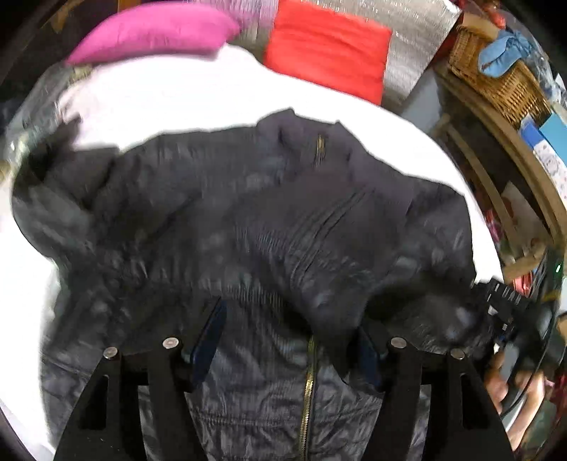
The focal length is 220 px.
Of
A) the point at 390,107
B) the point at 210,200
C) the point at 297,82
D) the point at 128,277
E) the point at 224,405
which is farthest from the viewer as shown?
the point at 390,107

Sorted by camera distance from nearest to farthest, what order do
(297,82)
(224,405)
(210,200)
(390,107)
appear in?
(224,405)
(210,200)
(297,82)
(390,107)

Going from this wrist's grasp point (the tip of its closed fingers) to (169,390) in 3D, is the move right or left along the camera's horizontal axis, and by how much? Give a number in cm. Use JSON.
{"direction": "left", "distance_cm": 3.3}

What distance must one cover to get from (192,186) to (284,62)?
539 millimetres

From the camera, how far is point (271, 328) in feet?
0.57

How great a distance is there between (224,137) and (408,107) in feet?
3.17

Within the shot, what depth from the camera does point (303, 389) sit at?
0.15 meters

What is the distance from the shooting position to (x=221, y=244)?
0.669 ft

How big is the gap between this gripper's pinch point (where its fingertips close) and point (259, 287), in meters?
0.06

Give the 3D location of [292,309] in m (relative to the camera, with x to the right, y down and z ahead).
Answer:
(0.009, 0.058, 0.184)

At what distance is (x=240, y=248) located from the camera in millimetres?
199

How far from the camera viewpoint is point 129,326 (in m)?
0.14

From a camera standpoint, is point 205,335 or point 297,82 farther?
point 297,82

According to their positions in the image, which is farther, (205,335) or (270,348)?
(270,348)

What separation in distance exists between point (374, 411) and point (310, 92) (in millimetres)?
612

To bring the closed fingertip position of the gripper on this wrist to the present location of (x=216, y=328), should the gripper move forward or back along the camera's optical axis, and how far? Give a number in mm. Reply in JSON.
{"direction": "back", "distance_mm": 40}

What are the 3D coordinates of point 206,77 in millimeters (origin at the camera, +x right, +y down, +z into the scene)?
(-159, -342, 335)

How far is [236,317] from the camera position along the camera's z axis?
0.17 metres

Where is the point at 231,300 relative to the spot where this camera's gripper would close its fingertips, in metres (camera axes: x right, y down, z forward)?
(-0.044, 0.016, 0.050)

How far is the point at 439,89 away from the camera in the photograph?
1.977 feet

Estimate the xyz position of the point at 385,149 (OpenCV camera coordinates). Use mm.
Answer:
(216, -196, 394)

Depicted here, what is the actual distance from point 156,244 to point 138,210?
4.8 cm

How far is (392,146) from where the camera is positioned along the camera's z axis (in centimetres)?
41.5

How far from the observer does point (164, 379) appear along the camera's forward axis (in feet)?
0.17

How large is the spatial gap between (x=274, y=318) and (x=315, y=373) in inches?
2.41

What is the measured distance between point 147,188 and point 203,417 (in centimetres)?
23.8

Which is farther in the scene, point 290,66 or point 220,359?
point 290,66
